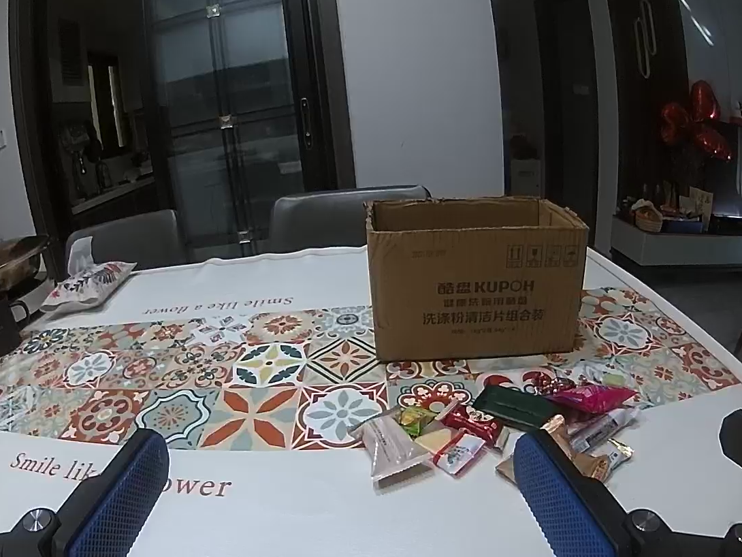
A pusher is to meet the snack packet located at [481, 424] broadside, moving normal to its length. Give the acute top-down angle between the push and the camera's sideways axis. 46 deg
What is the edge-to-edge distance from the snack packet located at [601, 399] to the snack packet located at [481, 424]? 54 millimetres
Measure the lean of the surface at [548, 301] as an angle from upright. 1 deg
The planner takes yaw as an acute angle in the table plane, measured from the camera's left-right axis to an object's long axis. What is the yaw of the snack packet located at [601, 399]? 14 deg
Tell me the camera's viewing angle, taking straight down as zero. 68 deg
